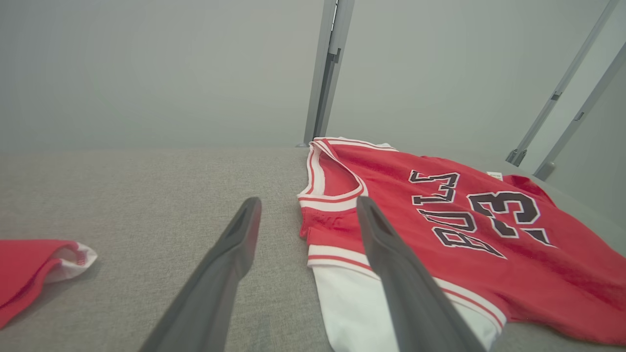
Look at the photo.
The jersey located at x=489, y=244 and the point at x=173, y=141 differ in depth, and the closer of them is the jersey located at x=489, y=244.
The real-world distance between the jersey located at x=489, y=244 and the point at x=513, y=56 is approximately 83.3 centimeters.
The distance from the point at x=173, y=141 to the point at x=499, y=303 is 64.5 centimeters.
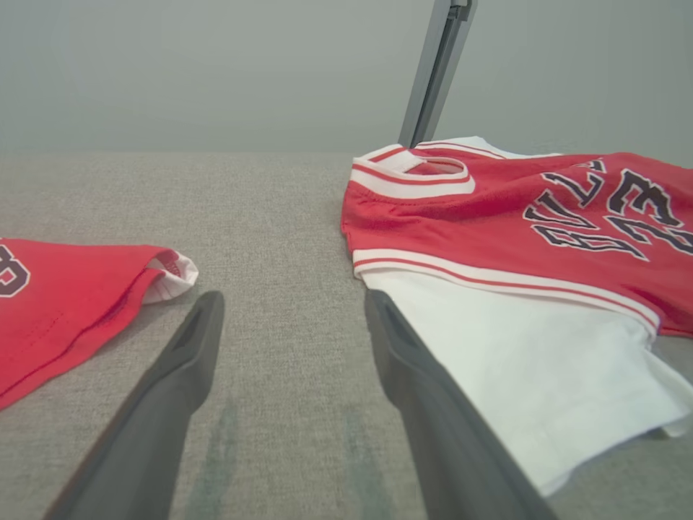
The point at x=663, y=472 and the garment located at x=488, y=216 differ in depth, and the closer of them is the point at x=663, y=472.
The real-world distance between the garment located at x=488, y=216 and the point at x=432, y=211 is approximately 4.7 centimeters.
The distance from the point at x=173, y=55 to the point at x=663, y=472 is 61.3 centimeters.
